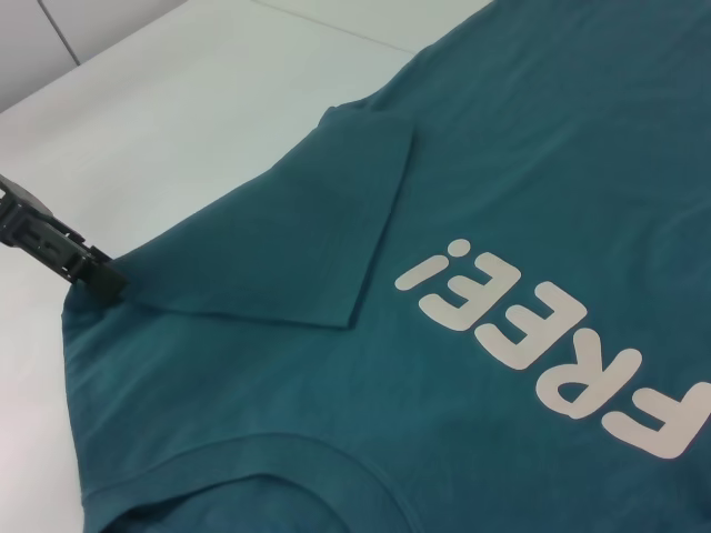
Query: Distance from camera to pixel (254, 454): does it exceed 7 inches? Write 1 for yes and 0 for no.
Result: 1
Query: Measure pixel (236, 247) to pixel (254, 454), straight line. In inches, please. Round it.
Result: 6 inches
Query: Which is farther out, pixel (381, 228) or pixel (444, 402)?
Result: pixel (381, 228)
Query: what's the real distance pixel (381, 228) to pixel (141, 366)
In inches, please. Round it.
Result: 7 inches
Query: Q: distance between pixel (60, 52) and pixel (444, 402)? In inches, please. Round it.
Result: 24 inches
